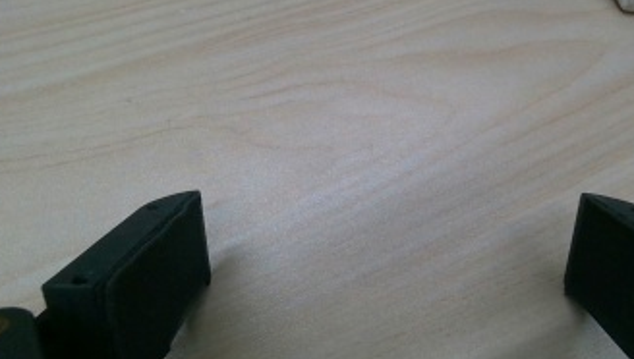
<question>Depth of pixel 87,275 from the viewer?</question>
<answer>0.063 meters.</answer>
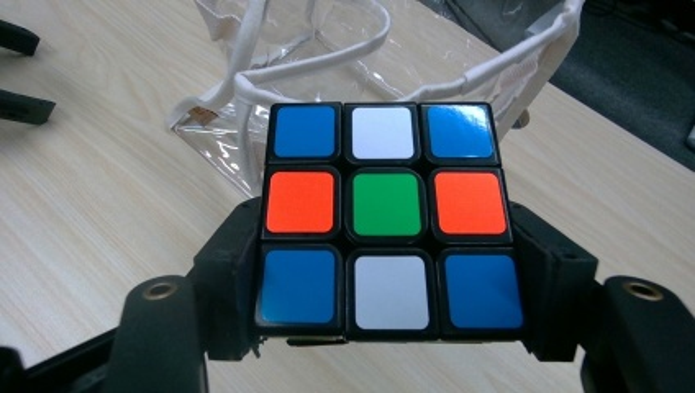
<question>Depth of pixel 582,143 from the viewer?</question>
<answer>0.395 meters.</answer>
